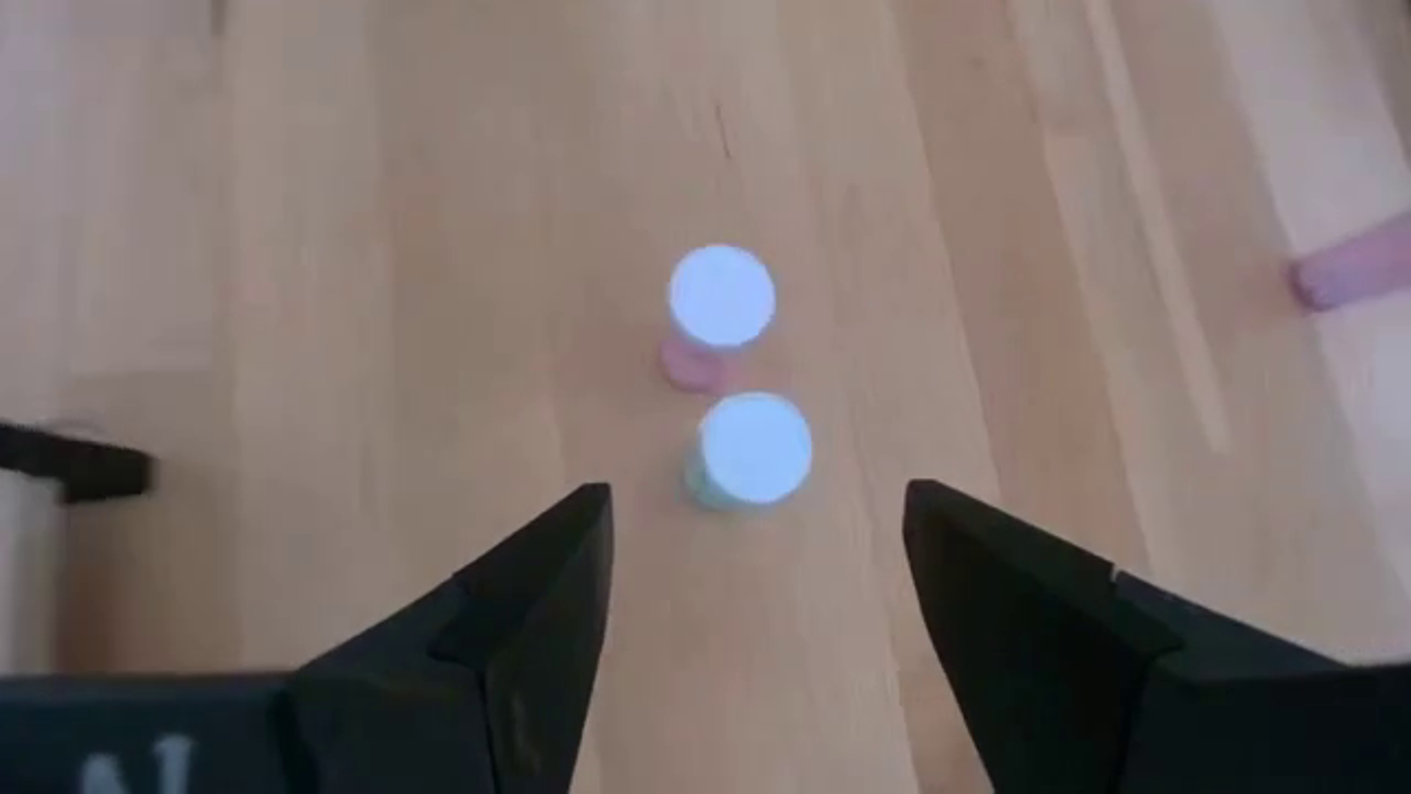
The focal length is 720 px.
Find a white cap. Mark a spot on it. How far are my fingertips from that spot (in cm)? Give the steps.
Where the fingertips would meet: pixel (769, 515), depth ~ 10.9 cm
White cap: pixel (722, 285), depth ~ 17.3 cm
Forward = object depth - fingertip depth = 17.3 - 10.9 = 6.4 cm
Right of the fingertips ~ -0.5 cm
Down from the fingertips ~ -4.4 cm
Straight-line distance = sqrt(forward**2 + right**2 + down**2) = sqrt(6.4**2 + (-0.5)**2 + (-4.4)**2) = 7.8 cm
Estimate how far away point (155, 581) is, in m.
0.199
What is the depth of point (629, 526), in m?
0.218
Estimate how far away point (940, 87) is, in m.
0.266
